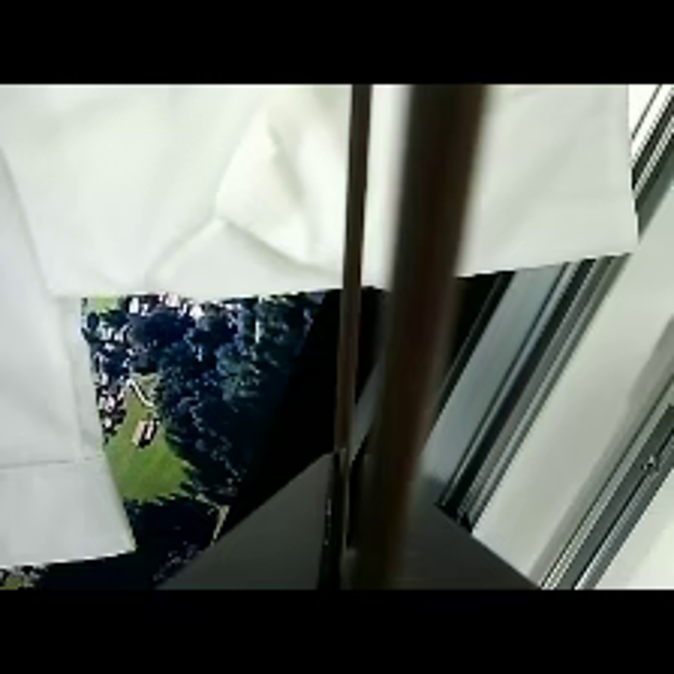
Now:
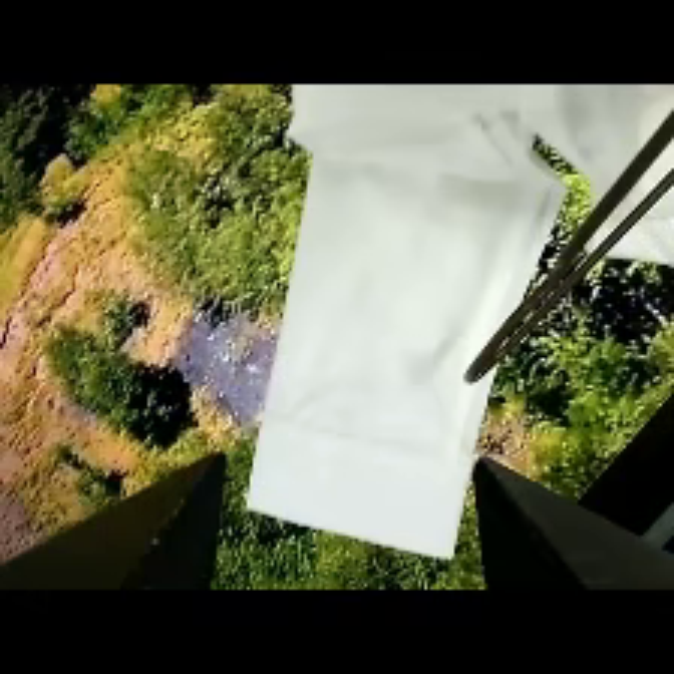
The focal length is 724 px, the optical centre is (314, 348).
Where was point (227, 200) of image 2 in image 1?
out of view
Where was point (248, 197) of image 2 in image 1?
out of view
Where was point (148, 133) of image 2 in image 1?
out of view
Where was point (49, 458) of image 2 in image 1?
out of view
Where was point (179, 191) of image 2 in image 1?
out of view
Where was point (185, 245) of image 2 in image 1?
out of view
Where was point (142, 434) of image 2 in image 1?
out of view
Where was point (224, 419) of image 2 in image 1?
out of view
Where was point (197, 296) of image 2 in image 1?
out of view
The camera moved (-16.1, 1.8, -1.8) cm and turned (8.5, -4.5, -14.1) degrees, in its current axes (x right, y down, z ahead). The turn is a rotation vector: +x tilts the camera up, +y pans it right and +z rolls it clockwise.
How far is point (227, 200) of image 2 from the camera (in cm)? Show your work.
Match in image 1: out of view, so can't triangulate
Depth by eye ≈ 37.2 cm
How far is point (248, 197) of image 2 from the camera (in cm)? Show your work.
Match in image 1: out of view, so can't triangulate
Depth by eye ≈ 37.0 cm
